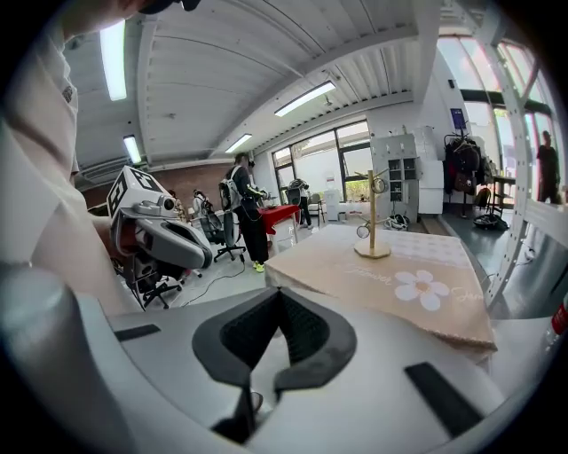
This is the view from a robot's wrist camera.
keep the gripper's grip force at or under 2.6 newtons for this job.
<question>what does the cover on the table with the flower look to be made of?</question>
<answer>it looks like fabric or a soft vinyl sheet.</answer>
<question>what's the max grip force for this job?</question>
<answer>the grip force limit is 2.6 newtons.</answer>
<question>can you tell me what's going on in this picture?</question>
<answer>a gripper is in front of a table with a flower-patterned cover and a gold-colored stand, in a big workshop-like room with people and office chairs in the background.</answer>
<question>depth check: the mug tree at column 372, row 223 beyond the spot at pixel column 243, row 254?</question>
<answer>no</answer>
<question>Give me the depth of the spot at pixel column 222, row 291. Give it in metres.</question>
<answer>1.53 m</answer>
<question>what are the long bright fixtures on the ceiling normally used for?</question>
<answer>lighting up the room</answer>
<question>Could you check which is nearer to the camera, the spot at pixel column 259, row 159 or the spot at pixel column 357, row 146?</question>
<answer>the spot at pixel column 357, row 146</answer>
